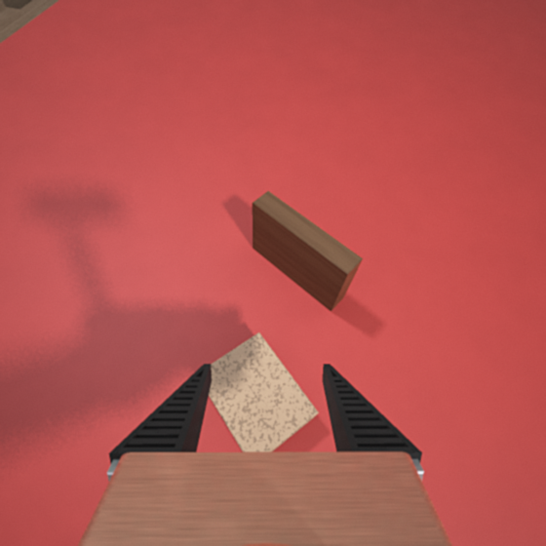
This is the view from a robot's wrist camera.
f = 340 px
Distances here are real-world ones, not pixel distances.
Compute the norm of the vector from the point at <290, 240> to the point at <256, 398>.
Approximately 13.0 cm.
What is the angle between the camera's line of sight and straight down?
Approximately 31°.
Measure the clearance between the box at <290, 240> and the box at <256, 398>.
Approximately 6.9 cm.
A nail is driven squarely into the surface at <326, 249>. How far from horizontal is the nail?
Approximately 89°.
